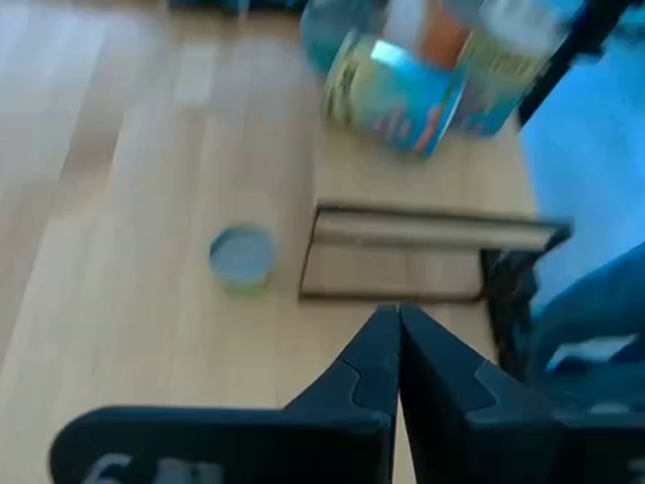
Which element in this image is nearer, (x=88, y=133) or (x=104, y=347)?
(x=104, y=347)

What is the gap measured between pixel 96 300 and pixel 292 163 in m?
0.262

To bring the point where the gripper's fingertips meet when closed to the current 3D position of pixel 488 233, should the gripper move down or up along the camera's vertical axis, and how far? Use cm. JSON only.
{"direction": "up", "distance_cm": 2.7}

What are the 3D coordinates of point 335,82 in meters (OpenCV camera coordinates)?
(0.011, -0.123, 0.337)

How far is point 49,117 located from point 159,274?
0.803 ft

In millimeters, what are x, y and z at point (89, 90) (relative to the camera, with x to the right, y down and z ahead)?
(-285, -185, 553)

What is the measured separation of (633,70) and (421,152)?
232.3 cm

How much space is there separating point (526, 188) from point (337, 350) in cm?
23.9

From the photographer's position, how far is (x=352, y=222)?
31.1 cm

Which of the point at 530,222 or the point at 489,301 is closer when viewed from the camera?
the point at 530,222

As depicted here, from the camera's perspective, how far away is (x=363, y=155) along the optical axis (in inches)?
14.65

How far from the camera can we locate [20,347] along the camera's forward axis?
40.8cm

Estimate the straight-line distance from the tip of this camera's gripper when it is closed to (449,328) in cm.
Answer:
39.0

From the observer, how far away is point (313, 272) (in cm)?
47.9

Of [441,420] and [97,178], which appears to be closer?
[441,420]

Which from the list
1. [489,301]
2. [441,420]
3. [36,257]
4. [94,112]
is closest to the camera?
[441,420]

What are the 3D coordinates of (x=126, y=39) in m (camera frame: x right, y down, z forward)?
(-0.260, -0.271, 0.601)

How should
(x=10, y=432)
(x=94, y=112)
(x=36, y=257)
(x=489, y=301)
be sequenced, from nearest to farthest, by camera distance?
(x=10, y=432) < (x=36, y=257) < (x=489, y=301) < (x=94, y=112)

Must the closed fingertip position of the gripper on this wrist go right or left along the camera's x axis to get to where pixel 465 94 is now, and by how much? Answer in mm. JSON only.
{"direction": "right", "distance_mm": 103}

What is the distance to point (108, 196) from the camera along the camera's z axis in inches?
19.26

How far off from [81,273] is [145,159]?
0.150 metres

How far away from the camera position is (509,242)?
0.331 meters

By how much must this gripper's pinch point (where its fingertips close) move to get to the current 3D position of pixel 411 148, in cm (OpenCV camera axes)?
(5.8, -9.9, 25.4)

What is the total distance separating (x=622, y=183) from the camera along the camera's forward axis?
1.649 m

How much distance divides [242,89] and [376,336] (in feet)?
1.847

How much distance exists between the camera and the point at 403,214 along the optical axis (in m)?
0.308

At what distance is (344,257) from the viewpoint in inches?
19.38
